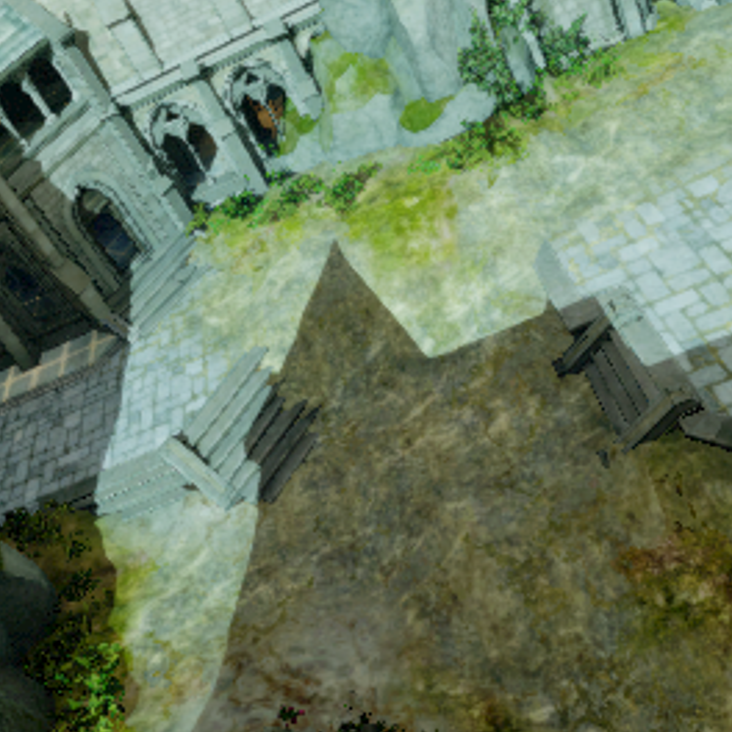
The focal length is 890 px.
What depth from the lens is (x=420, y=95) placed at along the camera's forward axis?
2864 cm

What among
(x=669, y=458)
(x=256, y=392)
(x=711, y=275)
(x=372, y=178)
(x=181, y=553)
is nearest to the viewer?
(x=669, y=458)

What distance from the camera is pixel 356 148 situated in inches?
1175

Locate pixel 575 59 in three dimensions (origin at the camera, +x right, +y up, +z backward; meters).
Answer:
(7.30, 10.78, -30.10)

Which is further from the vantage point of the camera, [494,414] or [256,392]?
[256,392]

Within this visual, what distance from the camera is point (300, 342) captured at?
26724mm

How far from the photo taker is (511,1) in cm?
2827

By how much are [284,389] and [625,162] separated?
11988mm

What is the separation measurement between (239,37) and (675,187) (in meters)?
14.3

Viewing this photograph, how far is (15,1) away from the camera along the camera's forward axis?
86.2ft

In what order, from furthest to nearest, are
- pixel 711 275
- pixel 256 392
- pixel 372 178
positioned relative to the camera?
pixel 372 178 > pixel 256 392 > pixel 711 275

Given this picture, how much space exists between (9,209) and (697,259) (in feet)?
65.9

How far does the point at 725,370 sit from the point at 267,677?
1191 cm

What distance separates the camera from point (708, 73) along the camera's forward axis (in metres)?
27.3

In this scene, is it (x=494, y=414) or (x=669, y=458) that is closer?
(x=669, y=458)

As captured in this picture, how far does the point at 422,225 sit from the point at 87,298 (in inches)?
456

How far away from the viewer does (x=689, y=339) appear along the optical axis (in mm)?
21443

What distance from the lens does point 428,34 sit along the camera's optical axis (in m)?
26.1

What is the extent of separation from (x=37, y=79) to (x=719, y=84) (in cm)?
2455

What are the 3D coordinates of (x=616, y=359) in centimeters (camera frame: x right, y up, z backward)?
(591, 39, -2215)

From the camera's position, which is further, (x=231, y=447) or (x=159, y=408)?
(x=159, y=408)

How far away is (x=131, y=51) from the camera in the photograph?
27.5 metres

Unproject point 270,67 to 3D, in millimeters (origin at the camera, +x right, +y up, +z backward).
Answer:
(-3313, 10366, -29185)
